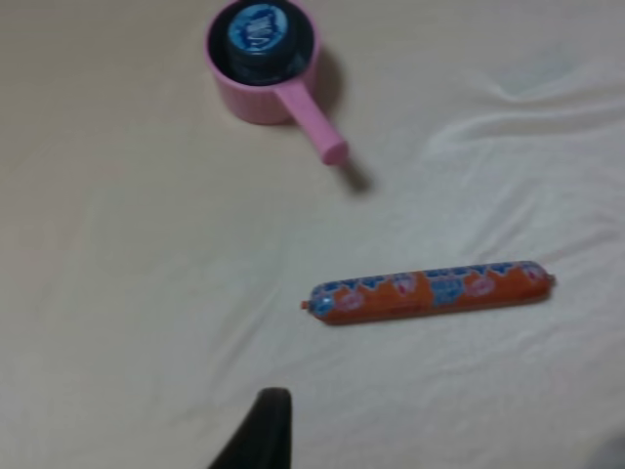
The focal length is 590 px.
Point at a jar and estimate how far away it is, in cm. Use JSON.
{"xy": [259, 30], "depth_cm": 40.7}
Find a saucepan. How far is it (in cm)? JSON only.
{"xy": [257, 102], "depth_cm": 44.1}
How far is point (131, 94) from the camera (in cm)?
49.1
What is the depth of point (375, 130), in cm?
47.6
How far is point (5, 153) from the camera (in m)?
0.474
